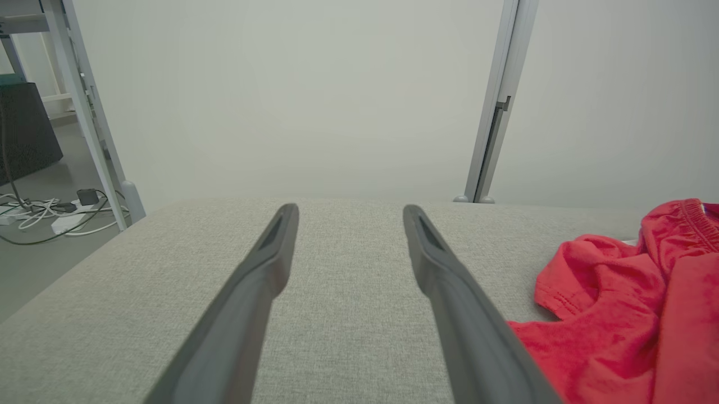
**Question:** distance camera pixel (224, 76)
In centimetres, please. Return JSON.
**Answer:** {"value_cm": 66.5}

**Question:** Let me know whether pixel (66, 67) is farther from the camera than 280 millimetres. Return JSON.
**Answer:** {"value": true}

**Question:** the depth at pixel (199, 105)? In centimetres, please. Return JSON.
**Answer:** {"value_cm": 70.3}

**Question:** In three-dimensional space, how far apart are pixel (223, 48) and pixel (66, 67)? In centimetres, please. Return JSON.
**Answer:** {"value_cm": 44.7}

